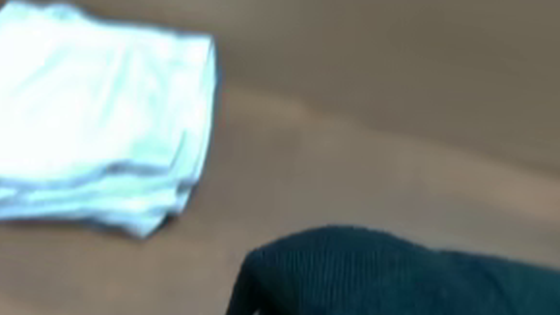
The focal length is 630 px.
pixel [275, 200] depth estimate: 76cm
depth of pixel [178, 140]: 71cm
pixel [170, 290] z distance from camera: 67cm
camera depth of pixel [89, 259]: 68cm
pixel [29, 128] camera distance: 69cm
